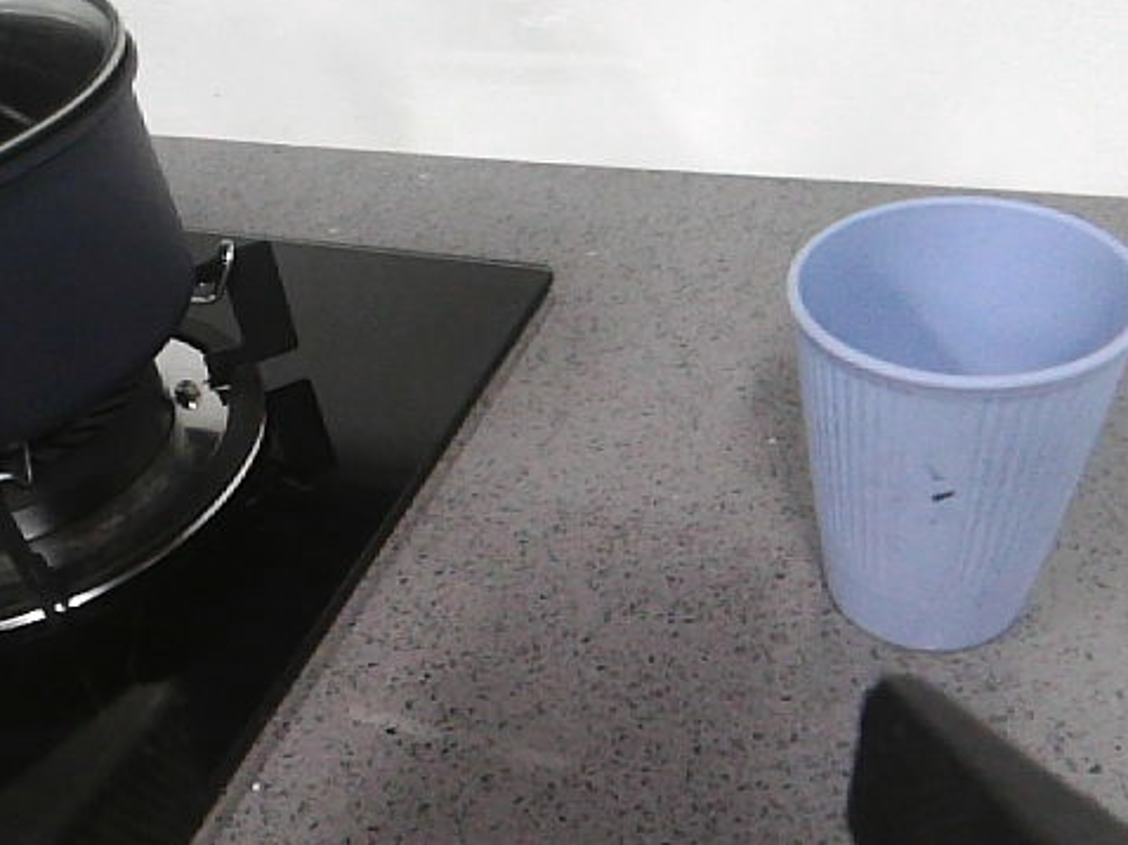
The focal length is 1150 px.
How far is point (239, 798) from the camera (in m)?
0.33
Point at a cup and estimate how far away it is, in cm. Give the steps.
Location: (971, 326)
Edge pixels: (838, 604), (1008, 202)
Size in pixels = √((1008 - 838)² + (604 - 202)²) = 436 px
Physical size ≈ 12.1 cm
Distance = focal length × physical size / size in pixels = 1150 × 12.1 / 436 = 31.9 cm
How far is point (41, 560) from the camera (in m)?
0.38
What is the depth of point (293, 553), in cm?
38.9
